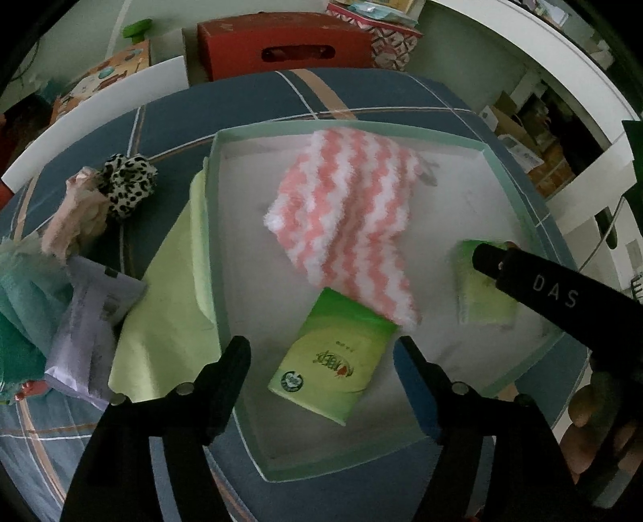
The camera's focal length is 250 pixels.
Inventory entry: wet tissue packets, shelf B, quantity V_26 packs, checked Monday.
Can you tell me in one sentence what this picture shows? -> A robot or hand-held gripper is over a table with a plaid cover, where a shallow tray holds a pink and white striped cloth and small green packets, with more cloths and boxes around it.
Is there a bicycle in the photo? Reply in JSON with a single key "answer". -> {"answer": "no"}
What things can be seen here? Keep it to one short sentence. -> There is a tray, a striped cloth, green packets, a pale green cloth, scrunchies, a lilac packet, several boxes and black gripper parts.
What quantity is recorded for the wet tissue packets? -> V_26 packs
How long would a straight line from the blue plaid cloth at (x=169, y=121) to the shallow tray at (x=462, y=194) be (m)? Answer in a sentence. -> The distance of the blue plaid cloth at (x=169, y=121) from the shallow tray at (x=462, y=194) is about 0.331 meters.
Depth-wise, the blue plaid cloth at (x=169, y=121) or the leopard-print scrunchie at (x=129, y=185): which comes first? Answer in a sentence. -> Of the leopard-print scrunchie at (x=129, y=185) and the blue plaid cloth at (x=169, y=121), the one nearer the lens is the leopard-print scrunchie.
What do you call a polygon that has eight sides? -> A polygon with eight sides is called an octagon.
